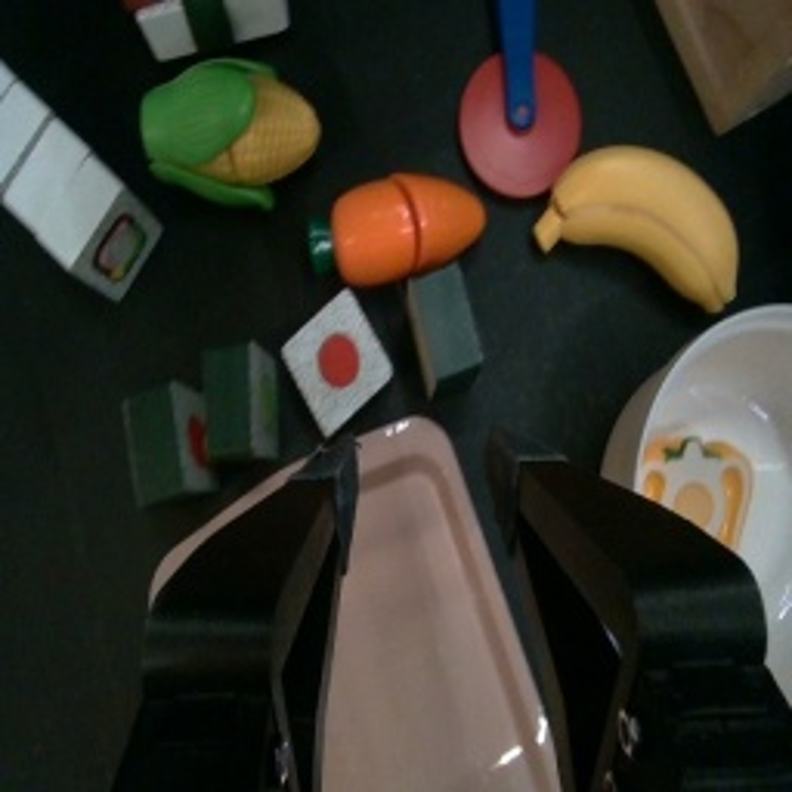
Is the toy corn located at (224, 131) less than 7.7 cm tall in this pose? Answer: yep
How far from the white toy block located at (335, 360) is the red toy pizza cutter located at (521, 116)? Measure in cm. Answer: 12.9
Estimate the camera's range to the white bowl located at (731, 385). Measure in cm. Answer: 22.1
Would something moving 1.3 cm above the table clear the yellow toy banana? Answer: nope
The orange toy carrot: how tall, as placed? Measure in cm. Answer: 3.1
